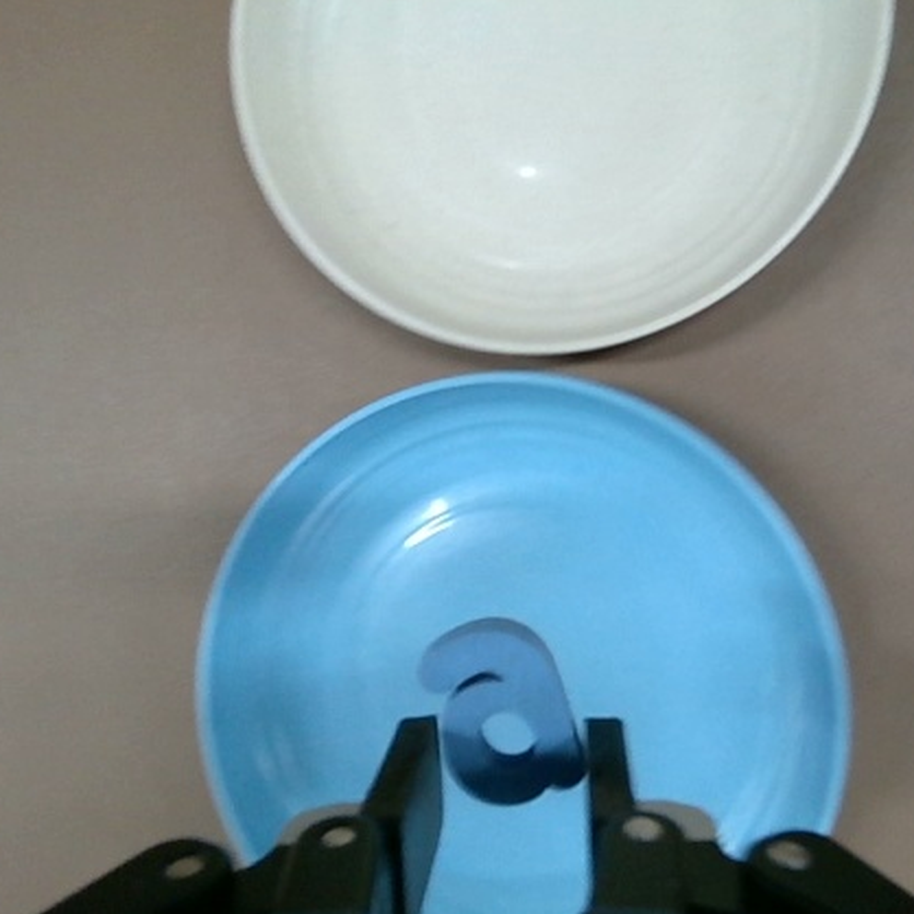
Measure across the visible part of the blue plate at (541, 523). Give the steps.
Physical size ≈ 19.5 cm
Edges: (221, 814), (786, 521)
Size in the image = √((786 − 221)² + (814 − 521)²) = 636 px
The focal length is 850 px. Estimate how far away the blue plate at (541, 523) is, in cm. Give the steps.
Depth = focal length × physical size ÷ size in the image = 850 × 19.5 ÷ 636 = 26.1 cm
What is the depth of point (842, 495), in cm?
25.7
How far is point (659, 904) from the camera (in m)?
0.10
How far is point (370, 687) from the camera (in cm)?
28.0
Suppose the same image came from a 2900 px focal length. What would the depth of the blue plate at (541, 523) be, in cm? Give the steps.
Depth = focal length × physical size ÷ size in the image = 2900 × 19.5 ÷ 636 = 88.9 cm
